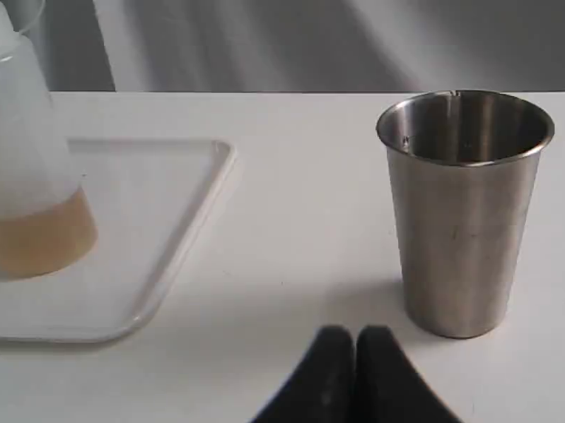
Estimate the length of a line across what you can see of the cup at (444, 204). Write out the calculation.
True span: about 14.0 cm
Edge pixels: (413, 320), (475, 90)
Span in the image = sqrt((475 - 413)^2 + (320 - 90)^2) = 238 px
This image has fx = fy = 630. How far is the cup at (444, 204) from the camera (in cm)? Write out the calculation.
Depth = focal length * true span / span in the image = 630 * 14.0 / 238 = 37.1 cm
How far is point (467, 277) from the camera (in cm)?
33.9
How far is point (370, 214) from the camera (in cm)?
49.8
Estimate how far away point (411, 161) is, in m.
0.30
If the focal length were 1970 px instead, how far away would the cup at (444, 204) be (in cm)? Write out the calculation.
Depth = focal length * true span / span in the image = 1970 * 14.0 / 238 = 115.9 cm
